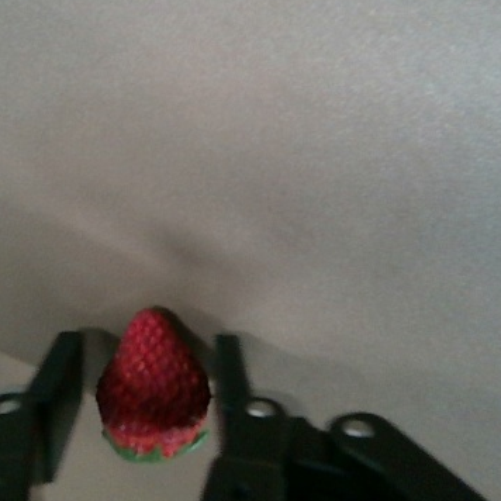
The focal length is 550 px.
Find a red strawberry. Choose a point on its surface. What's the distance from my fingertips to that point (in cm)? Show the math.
Where the fingertips would meet: at (147, 385), depth ≈ 16.4 cm
Red strawberry: at (154, 394), depth ≈ 13.7 cm
Forward = object depth - fingertip depth = 13.7 - 16.4 = -2.7 cm
Right of the fingertips ≈ 0.3 cm
Down from the fingertips ≈ -0.8 cm
Total distance = √(forward² + right² + down²) = √((-2.7)² + 0.3² + (-0.8)²) = 2.8 cm
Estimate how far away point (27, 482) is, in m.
0.087
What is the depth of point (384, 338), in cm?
15.3
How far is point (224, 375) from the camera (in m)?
0.136
